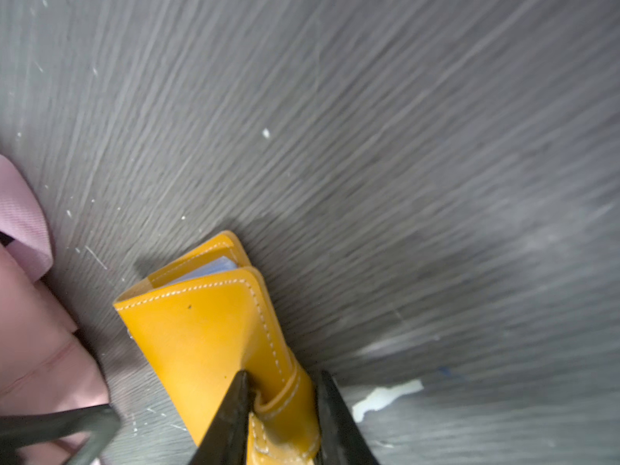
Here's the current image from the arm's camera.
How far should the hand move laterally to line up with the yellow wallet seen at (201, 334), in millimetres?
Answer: 28 millimetres left
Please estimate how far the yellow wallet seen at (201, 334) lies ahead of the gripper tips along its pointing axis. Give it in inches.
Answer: 0.2 inches
